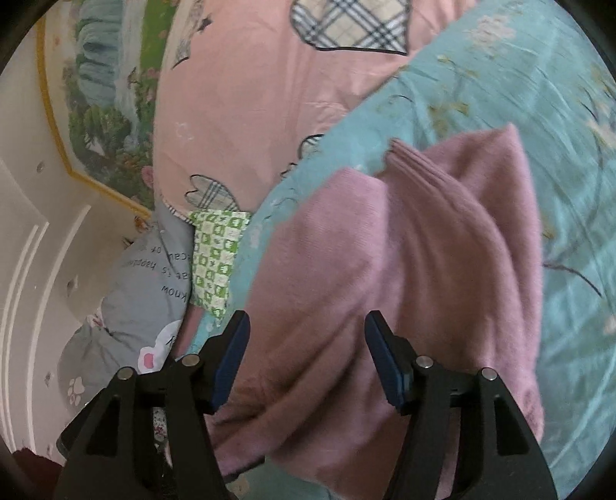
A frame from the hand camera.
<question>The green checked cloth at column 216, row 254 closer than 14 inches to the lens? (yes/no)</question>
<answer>No.</answer>
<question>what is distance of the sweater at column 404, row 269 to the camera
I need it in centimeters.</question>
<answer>15.5 centimeters.</answer>
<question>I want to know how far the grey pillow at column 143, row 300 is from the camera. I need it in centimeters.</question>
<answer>63.0 centimeters.</answer>
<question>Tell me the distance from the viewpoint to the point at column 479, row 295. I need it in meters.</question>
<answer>0.094 meters.</answer>
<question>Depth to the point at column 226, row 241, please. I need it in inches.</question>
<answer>26.4 inches.</answer>
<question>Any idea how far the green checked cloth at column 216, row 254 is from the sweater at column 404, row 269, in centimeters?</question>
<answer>62.9 centimeters.</answer>
